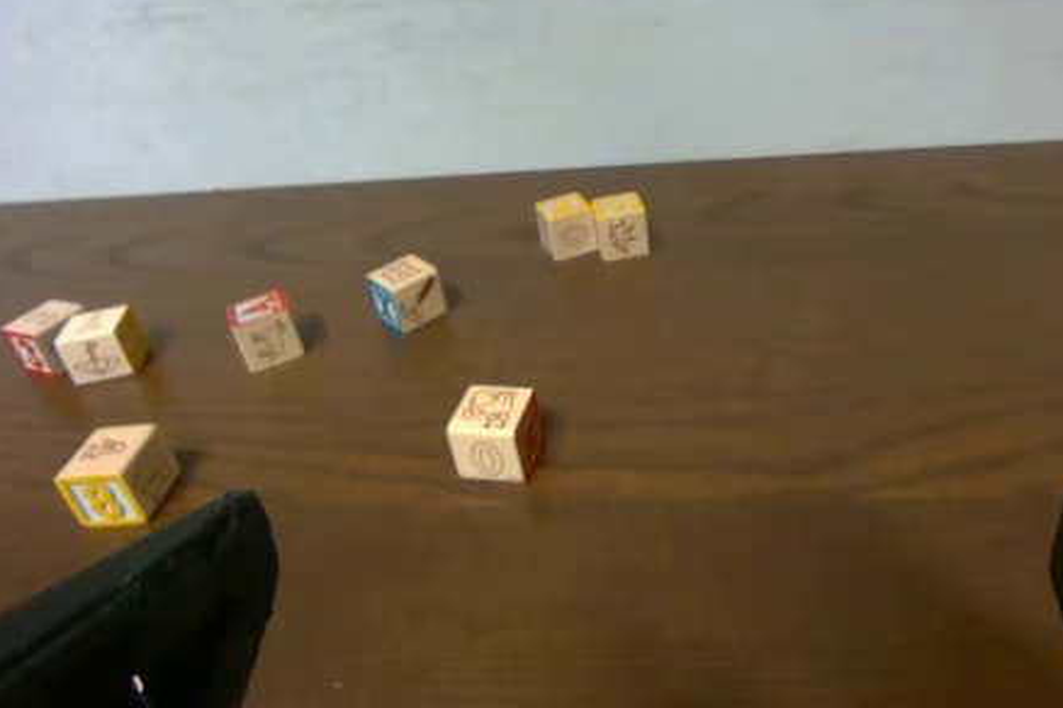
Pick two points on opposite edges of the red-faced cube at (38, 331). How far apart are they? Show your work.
True size ≈ 4.0 cm
Opposite edges: (27, 372), (47, 301)
Size in pixels = √((47 - 27)² + (372 - 301)²) = 74 px
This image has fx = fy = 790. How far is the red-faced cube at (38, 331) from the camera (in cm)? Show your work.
Depth = focal length · true size / size in pixels = 790 · 4.0 / 74 = 42.7 cm
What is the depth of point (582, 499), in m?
0.33
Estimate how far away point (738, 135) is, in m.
0.59
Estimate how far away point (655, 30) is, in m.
0.56
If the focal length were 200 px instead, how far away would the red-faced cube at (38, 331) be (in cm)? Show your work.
Depth = focal length · true size / size in pixels = 200 · 4.0 / 74 = 10.8 cm
